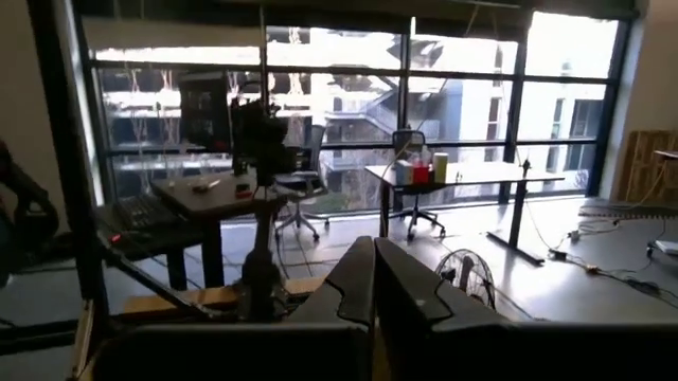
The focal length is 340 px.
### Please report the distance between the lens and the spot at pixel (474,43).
I'd estimate 415.2 centimetres.

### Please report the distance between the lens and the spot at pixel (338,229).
I'd estimate 379.8 centimetres.

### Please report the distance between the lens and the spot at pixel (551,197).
I'd estimate 505.4 centimetres.

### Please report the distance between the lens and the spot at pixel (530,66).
I'd estimate 446.6 centimetres.

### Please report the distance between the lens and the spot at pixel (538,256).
I'd estimate 318.1 centimetres.

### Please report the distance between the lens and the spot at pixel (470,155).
I'd estimate 453.7 centimetres.

